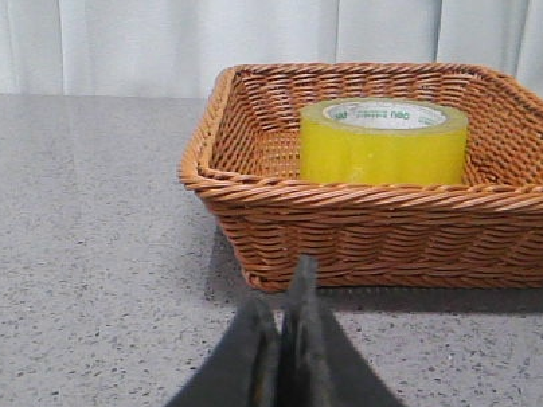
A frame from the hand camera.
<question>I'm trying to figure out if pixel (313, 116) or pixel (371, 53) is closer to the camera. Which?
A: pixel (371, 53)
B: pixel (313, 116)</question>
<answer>B</answer>
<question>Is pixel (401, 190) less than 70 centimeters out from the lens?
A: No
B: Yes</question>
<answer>B</answer>
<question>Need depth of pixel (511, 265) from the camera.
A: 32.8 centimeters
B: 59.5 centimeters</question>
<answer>A</answer>
